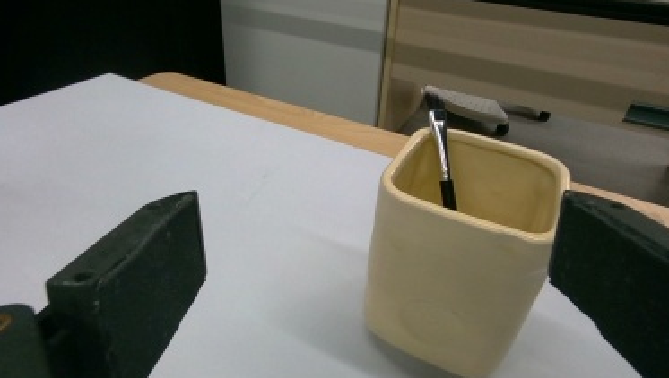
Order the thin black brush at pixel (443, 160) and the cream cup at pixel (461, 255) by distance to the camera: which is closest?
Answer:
the cream cup
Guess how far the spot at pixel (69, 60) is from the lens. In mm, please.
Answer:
approximately 1241 mm
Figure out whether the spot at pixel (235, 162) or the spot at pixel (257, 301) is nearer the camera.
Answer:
the spot at pixel (257, 301)
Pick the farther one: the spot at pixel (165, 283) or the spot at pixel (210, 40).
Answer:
the spot at pixel (210, 40)
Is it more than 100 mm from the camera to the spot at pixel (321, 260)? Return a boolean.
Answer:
true
